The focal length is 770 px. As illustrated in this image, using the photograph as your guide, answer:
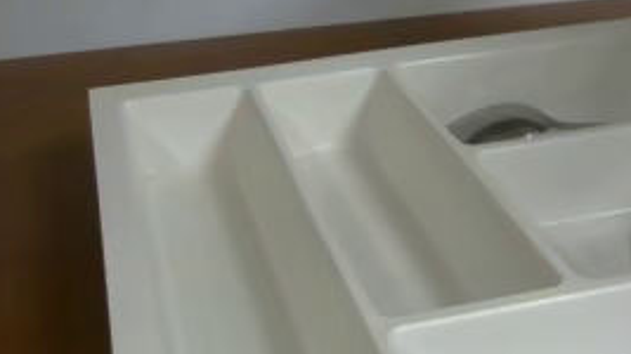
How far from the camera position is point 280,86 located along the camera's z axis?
43.9cm

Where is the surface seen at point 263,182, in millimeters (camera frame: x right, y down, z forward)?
(-28, 3, 405)

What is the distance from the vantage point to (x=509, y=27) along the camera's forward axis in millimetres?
629

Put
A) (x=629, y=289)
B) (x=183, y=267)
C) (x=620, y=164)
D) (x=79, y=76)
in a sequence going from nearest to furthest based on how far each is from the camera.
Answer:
(x=629, y=289)
(x=183, y=267)
(x=620, y=164)
(x=79, y=76)

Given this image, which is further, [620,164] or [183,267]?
[620,164]

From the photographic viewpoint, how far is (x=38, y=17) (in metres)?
0.570

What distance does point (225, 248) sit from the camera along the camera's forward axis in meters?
0.390

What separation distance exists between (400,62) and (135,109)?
15.8cm

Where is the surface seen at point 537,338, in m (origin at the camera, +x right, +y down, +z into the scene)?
(0.081, 0.059, 0.295)

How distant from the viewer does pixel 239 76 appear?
445mm

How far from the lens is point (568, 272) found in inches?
12.09

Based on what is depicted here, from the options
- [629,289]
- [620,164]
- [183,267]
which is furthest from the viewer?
[620,164]

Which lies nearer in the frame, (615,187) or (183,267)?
(183,267)

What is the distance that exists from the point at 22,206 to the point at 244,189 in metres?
0.126

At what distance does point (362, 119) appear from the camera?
45.7 cm

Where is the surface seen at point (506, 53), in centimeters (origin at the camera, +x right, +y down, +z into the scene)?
(11.5, -7.6, 47.6)

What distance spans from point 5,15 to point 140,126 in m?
0.218

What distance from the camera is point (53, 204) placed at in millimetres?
423

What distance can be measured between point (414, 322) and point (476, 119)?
23.2 cm

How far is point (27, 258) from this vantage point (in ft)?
1.255

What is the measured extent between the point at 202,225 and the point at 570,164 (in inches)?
7.50

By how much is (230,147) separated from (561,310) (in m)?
0.213
